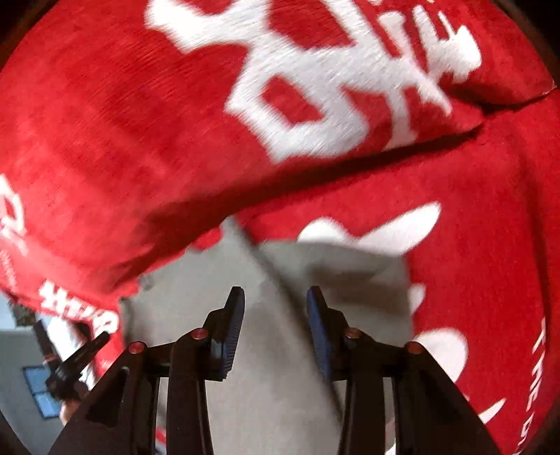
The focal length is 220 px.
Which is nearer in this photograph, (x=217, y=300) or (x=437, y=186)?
(x=437, y=186)

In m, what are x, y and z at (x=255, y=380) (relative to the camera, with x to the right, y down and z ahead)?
(-0.019, 0.140, 0.178)

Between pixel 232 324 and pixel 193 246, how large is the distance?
0.17m

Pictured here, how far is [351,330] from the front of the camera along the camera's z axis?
7.9 centimetres

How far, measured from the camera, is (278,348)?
17.3 cm

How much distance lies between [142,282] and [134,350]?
0.31 meters

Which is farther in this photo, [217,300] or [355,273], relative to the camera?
[217,300]

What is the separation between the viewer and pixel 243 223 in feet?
0.69

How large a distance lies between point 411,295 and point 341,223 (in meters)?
0.08

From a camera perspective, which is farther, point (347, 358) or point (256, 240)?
point (256, 240)

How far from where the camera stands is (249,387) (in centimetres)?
17.9

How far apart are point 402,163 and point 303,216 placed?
9.6 centimetres

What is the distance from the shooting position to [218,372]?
66mm

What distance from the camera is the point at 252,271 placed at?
200mm

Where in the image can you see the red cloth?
(175, 158)

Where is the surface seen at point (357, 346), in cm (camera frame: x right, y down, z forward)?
(3.2, 4.1, 6.9)

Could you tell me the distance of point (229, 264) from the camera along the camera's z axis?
0.709 feet

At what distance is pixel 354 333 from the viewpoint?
0.08m
